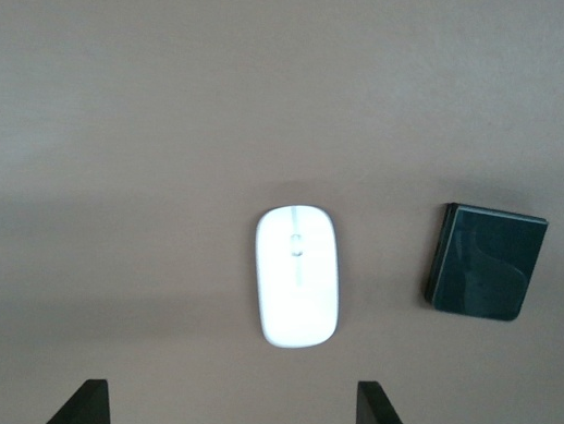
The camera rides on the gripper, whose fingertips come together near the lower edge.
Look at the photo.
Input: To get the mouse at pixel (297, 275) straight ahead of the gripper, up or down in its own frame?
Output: Up.
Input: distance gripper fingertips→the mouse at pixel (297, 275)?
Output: Approx. 15.5 cm.
